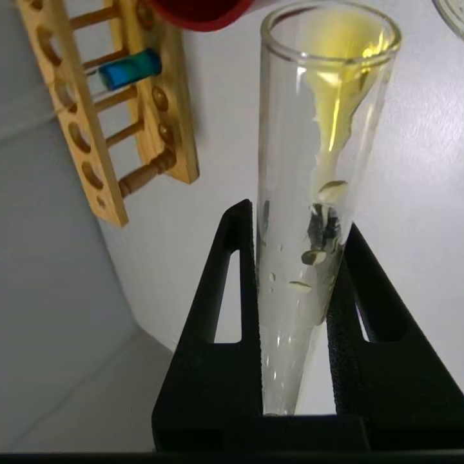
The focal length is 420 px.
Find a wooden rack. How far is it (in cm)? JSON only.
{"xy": [156, 97], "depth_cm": 32.4}
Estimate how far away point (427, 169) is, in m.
0.224
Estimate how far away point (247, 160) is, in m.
0.314
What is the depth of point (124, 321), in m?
0.724
